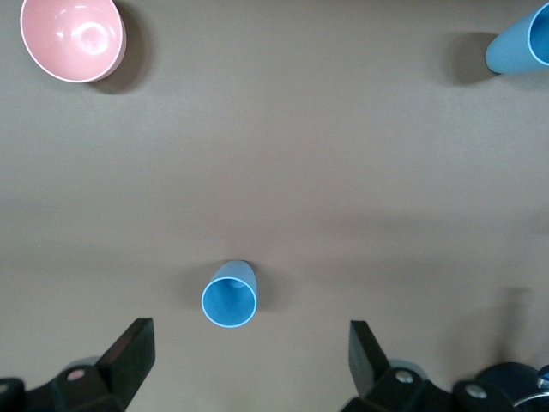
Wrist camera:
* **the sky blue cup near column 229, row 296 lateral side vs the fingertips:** left
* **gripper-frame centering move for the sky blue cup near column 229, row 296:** 0.06 m left, 0.13 m down
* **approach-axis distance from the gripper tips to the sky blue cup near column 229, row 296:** 0.37 m
